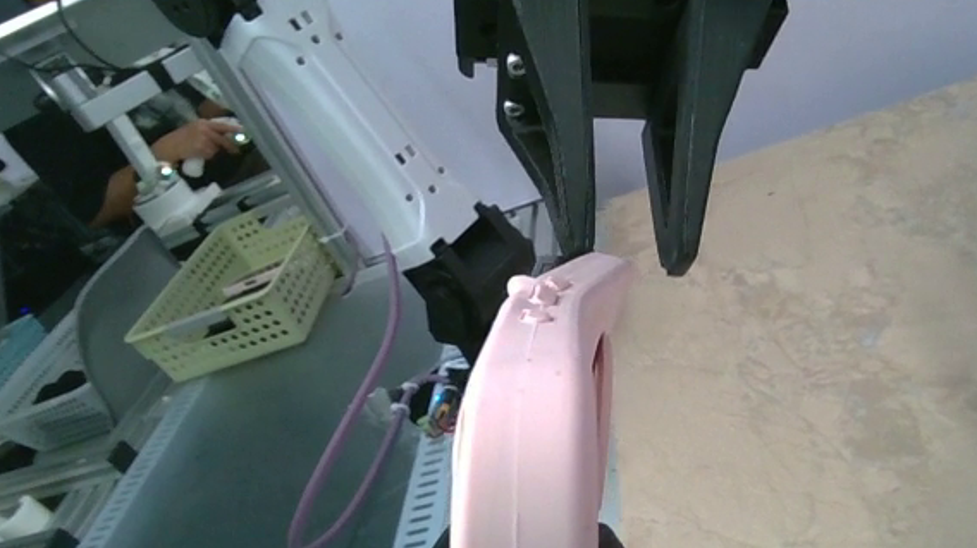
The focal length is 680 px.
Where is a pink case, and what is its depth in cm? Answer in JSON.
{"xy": [532, 438], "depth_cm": 6.5}
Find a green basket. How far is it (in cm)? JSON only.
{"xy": [195, 332], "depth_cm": 78.0}
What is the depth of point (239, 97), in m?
0.74
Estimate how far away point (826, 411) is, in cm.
42.8
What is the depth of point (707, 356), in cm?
51.0
